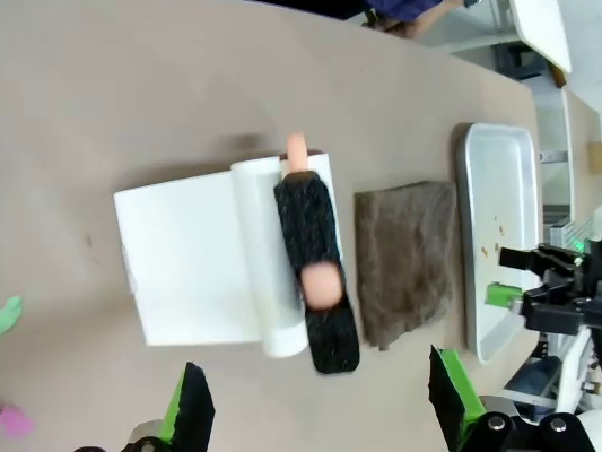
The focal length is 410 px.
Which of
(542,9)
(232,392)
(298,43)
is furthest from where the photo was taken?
(542,9)

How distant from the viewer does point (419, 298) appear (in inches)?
17.51

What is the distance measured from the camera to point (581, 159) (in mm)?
1614

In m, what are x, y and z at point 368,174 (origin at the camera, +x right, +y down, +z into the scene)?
(0.068, -0.052, 0.404)

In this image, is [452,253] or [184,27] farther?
[452,253]

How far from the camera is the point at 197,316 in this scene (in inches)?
9.55

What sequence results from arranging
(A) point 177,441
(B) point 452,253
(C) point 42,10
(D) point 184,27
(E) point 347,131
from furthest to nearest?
(B) point 452,253 > (E) point 347,131 > (D) point 184,27 > (C) point 42,10 > (A) point 177,441

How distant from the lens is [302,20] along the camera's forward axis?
13.55 inches

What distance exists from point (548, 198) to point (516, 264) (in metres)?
2.879

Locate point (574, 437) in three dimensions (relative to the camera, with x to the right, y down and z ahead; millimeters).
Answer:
(69, 52, 76)

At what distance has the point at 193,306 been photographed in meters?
0.242

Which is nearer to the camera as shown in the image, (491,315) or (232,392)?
(232,392)

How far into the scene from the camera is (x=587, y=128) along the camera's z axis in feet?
5.905

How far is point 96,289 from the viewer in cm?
23.5

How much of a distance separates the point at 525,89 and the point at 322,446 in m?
0.797

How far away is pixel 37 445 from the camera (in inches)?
7.78

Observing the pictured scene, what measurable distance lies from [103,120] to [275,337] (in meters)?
0.173

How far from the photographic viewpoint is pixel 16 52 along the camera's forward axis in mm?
193

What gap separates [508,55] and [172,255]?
3.581m

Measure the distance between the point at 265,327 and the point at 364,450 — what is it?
28.8cm

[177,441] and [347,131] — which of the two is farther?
[347,131]

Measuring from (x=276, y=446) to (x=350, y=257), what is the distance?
0.191m

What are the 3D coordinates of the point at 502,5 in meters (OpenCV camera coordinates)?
(0.636, -0.736, 1.085)
